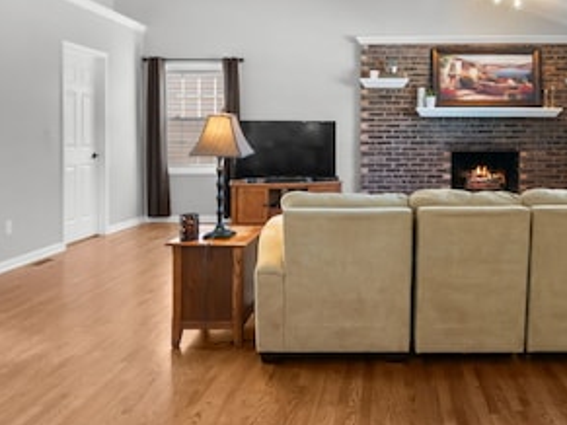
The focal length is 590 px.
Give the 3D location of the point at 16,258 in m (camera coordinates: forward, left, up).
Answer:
(5.58, 2.17, -0.33)

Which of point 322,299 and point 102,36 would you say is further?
point 102,36

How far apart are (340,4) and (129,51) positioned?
2.61 m

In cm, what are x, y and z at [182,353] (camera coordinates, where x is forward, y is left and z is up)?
(335, 49, -71)

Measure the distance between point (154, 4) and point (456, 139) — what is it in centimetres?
414

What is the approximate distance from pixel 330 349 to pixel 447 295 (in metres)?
0.64

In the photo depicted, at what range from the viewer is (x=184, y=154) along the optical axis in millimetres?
7770

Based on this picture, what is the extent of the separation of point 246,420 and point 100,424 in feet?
1.87

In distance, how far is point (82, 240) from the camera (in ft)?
22.2

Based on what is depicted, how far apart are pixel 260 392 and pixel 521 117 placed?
5302 millimetres

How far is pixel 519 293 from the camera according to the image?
282 centimetres

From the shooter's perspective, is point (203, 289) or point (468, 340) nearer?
point (468, 340)

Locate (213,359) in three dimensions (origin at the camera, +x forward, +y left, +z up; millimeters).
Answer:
(3237, 322, -725)

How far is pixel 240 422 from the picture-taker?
8.32 feet

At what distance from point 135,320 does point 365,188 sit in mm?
3962

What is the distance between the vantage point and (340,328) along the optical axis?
3.00 meters

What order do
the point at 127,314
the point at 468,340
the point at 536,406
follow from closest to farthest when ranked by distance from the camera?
the point at 536,406 < the point at 468,340 < the point at 127,314

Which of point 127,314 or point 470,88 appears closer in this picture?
point 127,314

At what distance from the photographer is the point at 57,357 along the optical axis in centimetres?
342

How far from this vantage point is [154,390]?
2913mm

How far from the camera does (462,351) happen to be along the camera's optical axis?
2.93 metres

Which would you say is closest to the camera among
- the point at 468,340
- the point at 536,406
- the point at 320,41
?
the point at 536,406

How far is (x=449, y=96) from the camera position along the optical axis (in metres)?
6.84
